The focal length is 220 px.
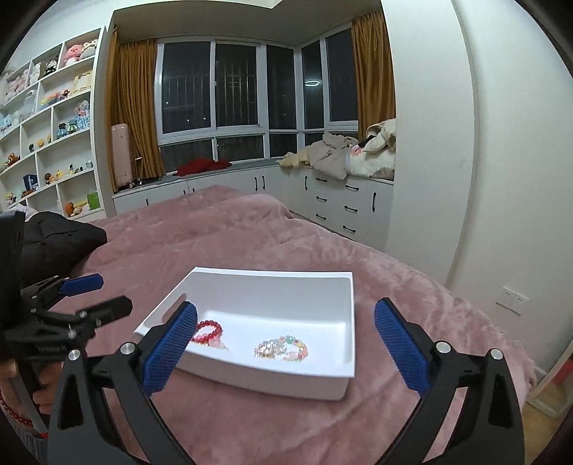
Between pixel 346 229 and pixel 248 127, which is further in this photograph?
pixel 248 127

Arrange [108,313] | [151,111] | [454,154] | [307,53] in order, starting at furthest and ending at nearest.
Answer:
1. [307,53]
2. [151,111]
3. [454,154]
4. [108,313]

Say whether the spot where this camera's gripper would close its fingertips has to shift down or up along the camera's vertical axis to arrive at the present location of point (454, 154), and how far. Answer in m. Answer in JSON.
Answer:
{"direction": "up", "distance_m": 0.364}

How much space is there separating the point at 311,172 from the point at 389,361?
6.052 feet

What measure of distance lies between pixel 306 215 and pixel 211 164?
1.086m

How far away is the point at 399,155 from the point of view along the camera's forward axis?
0.857 m

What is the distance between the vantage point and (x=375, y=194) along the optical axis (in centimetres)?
140.4

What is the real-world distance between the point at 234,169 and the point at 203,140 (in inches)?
27.46

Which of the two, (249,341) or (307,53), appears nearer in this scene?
(249,341)

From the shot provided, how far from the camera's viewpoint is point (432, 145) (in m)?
0.703

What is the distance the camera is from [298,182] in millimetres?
2130

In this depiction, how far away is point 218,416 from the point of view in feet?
0.667

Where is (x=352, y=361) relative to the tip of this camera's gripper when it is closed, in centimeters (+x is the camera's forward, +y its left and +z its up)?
(5.4, -6.3, -8.3)

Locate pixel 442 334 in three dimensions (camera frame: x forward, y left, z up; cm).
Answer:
(27.5, -26.2, -16.2)

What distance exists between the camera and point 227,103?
2.207 metres

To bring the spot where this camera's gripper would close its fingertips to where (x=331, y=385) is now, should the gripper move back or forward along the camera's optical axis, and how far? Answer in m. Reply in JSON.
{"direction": "forward", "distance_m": 0.066}

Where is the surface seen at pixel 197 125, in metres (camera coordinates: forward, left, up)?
(2.116, 1.009, 1.275)

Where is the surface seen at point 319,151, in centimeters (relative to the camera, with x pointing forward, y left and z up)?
(176.6, -28.2, 73.6)

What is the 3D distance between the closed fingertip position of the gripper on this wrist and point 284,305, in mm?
246

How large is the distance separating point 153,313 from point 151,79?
2428mm

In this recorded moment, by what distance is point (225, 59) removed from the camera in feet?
6.316

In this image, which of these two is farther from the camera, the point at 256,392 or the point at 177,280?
the point at 177,280

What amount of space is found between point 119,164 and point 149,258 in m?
1.596

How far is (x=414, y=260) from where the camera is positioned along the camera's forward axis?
0.937 m

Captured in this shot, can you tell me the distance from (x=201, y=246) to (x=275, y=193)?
1.719 m

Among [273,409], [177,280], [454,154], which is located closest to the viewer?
[273,409]

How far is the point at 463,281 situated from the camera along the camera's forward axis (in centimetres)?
79.3
